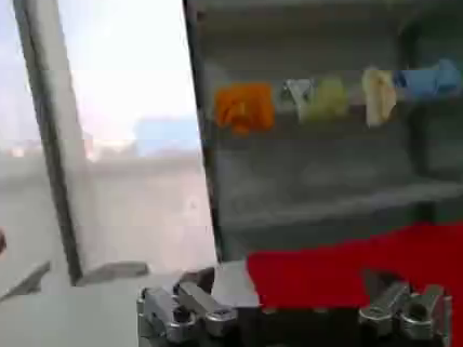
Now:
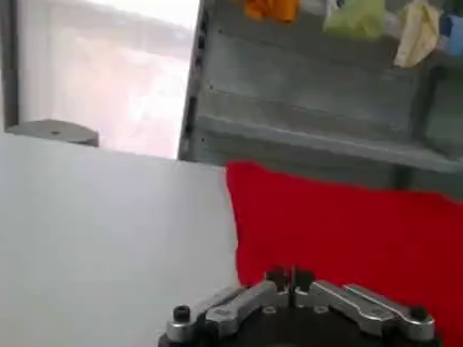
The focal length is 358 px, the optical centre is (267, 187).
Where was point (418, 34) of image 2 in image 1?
[378, 96]
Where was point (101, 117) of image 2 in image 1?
[145, 248]
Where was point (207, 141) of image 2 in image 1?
[238, 239]
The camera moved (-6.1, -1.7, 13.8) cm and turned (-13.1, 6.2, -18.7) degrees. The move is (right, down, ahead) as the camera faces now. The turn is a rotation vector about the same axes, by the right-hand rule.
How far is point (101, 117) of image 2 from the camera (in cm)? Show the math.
Same point in image 1: (145, 248)
Lens distortion: small
Without the rotation = (145, 248) rotated by (13.1, -6.2, 18.7) degrees = (100, 117)
Disparity in x = 100 - 101 = -1 px, too small to triangulate
Depth ≈ 148.9 cm
